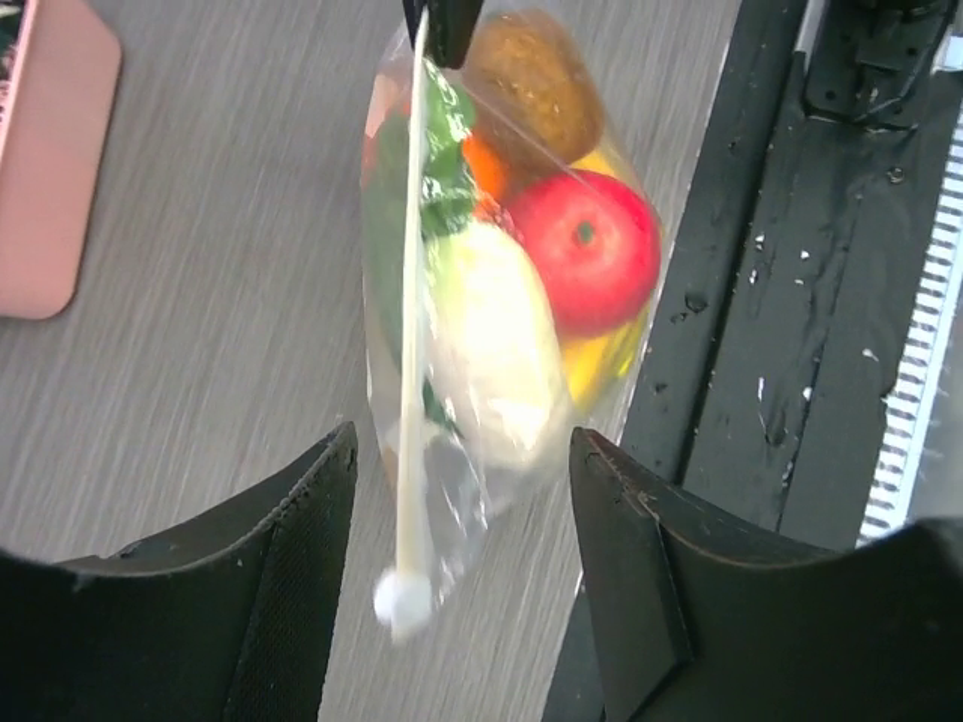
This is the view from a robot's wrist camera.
Ignoring left-right and up-down, how far ahead of the fingers along the tool axis is the apple at (587, 229), in cm? about 11.3 centimetres
how much do we shift the wrist sideways to center the fingers on the apple at (587, 229)
(in cm) right 4.7 centimetres
